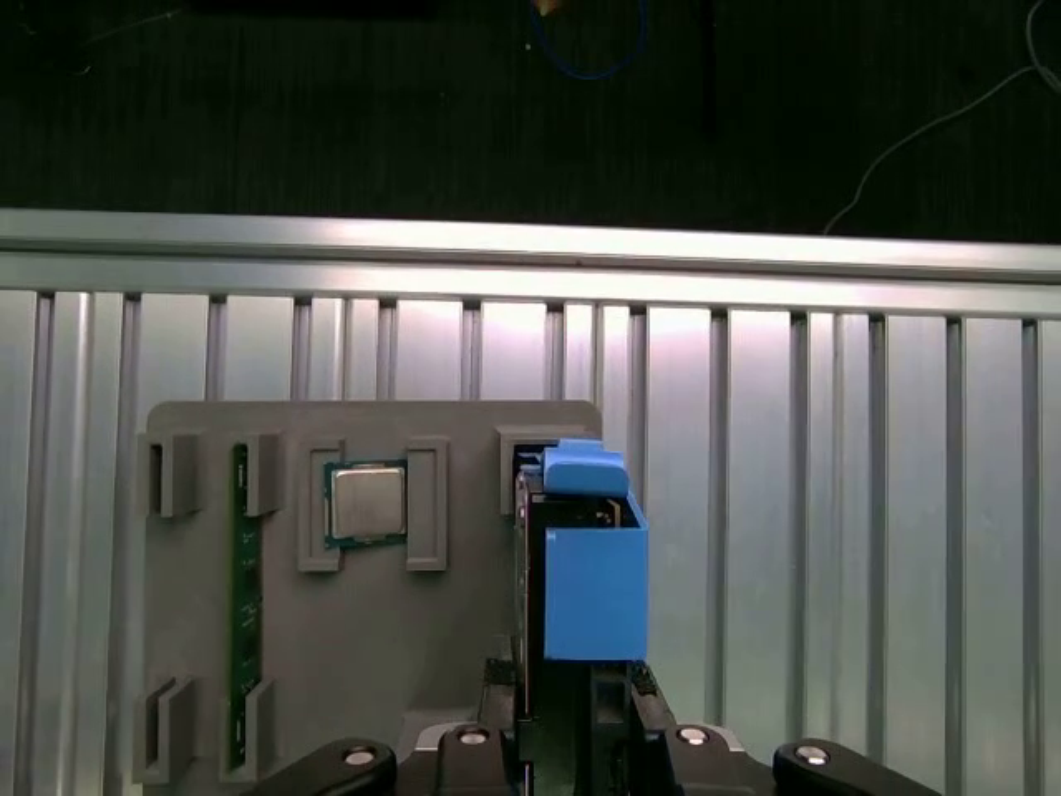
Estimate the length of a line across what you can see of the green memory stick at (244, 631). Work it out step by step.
Real size ≈ 13.1 cm
Opposite edges: (243, 762), (247, 450)
Size in the image = √((247 - 243)² + (762 - 450)²) = 312 px
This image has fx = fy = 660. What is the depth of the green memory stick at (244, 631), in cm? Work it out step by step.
Depth = focal length × real size / size in the image = 660 × 13.1 / 312 = 27.7 cm
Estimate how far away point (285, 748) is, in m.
0.291
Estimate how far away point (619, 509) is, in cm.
13.5
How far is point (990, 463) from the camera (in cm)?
31.9
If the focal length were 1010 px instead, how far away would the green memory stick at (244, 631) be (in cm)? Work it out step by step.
Depth = focal length × real size / size in the image = 1010 × 13.1 / 312 = 42.4 cm
